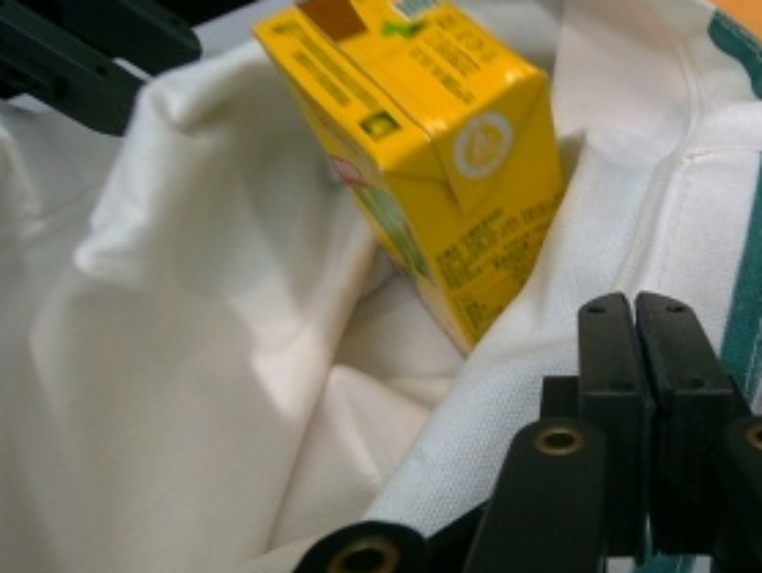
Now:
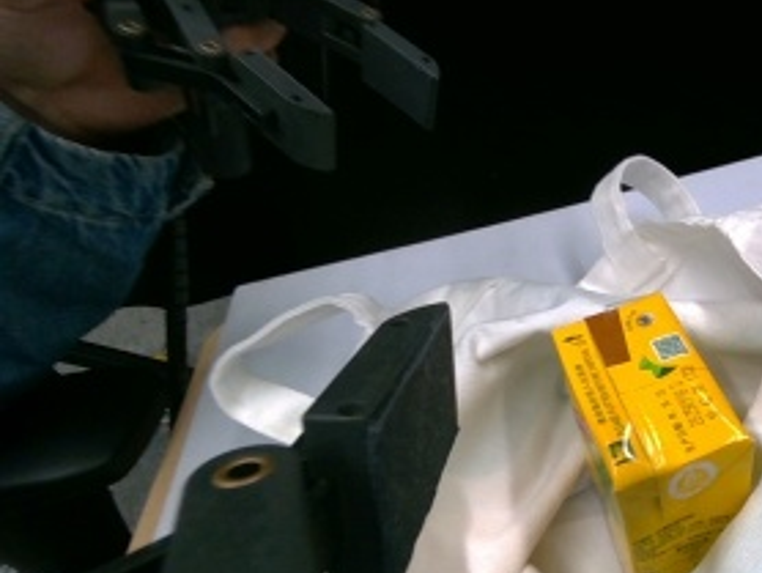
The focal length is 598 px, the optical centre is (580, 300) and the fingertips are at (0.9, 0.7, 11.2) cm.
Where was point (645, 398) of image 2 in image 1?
[396, 62]
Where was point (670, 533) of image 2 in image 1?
[479, 240]
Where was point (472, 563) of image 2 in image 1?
[265, 381]
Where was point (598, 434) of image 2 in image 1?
[343, 116]
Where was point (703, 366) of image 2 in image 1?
[464, 15]
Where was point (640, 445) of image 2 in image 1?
[402, 112]
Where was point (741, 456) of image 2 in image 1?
[535, 101]
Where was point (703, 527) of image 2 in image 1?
[518, 229]
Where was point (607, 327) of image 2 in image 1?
[327, 5]
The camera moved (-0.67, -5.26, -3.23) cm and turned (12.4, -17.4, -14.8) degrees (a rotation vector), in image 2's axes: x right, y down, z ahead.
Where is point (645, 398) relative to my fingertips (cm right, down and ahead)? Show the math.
In image 1: (396, 62)
Lens distortion: small
Without the rotation = (396, 62) rotated by (-12.4, 17.4, 14.8) degrees = (631, 194)
Disparity in y = 194 - 398 = -204 px
Pixels from centre = 194 - 300 = -106 px
Depth = (focal length × move down - pixels from centre × move ahead) / disparity = (598 × (-5.26) - (-106) × (-3.23)) / (-204) = (-3145.48 - 342.38) / (-204) = -3487.86 / (-204) = 17.1 cm
Right of the camera = (x - centre x) × depth / focal length = (645 - 580) × 17.1 / 598 = 1.9 cm
Down from the camera = (y - centre y) × depth / focal length = (398 - 300) × 17.1 / 598 = 2.8 cm
Offset = (right, down, depth) - fingertips = (1.9, 2.8, 17.1) - (0.9, 0.7, 11.2) = (1.0, 2.1, 5.9) cm
Would the fingertips close on that exact spot? no
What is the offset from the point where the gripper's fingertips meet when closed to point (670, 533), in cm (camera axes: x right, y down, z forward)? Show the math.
In image 1: (479, 240)
Lens distortion: small
Without the rotation = (479, 240) rotated by (-12.4, 17.4, 14.8) degrees = (663, 369)
Disparity in y = 369 - 533 = -164 px
Pixels from centre = 369 - 300 = 69 px
Depth = (focal length × move down - pixels from centre × move ahead) / disparity = (598 × (-5.26) - 69 × (-3.23)) / (-164) = (-3145.48 - (-222.87)) / (-164) = -2922.61 / (-164) = 17.8 cm
Right of the camera = (x - centre x) × depth / focal length = (670 - 580) × 17.8 / 598 = 2.7 cm
Down from the camera = (y - centre y) × depth / focal length = (533 - 300) × 17.8 / 598 = 6.9 cm
Offset = (right, down, depth) - fingertips = (2.7, 6.9, 17.8) - (0.9, 0.7, 11.2) = (1.8, 6.2, 6.6) cm
Would the fingertips close on that exact spot? no
